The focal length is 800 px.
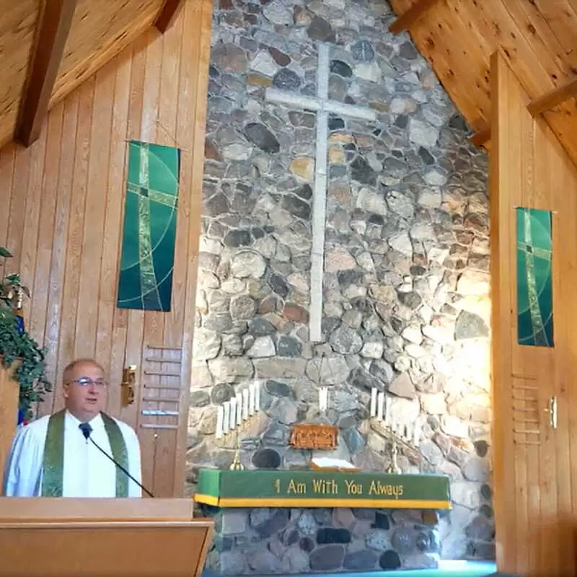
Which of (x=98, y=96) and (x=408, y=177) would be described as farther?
(x=408, y=177)

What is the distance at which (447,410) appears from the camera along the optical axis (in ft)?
22.1

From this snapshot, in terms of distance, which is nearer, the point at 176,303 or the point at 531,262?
the point at 176,303

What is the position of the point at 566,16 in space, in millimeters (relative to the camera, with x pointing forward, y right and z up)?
(6039, 2097, 2048)

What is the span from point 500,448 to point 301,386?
61.9 inches

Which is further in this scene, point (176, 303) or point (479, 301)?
point (479, 301)

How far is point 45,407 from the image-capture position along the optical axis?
5047 mm

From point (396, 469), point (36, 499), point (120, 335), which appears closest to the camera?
point (36, 499)

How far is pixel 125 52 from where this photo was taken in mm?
5629

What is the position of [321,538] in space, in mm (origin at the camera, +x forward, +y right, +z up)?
(5605, 230, -1750)

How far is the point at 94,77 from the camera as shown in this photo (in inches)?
217

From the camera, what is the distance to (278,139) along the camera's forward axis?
6.62m

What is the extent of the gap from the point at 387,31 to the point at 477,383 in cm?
325

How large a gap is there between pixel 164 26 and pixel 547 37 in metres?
3.00

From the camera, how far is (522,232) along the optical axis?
6.55m

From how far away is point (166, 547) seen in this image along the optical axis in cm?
226

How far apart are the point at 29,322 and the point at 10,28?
2.09 m

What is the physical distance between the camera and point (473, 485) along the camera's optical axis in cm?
670

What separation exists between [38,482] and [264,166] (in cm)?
371

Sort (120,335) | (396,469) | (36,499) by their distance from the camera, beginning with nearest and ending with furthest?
(36,499), (120,335), (396,469)

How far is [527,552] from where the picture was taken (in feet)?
19.4

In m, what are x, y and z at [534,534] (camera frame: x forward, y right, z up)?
(5.99, 1.84, -1.84)

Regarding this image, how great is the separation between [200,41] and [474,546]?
14.9 feet
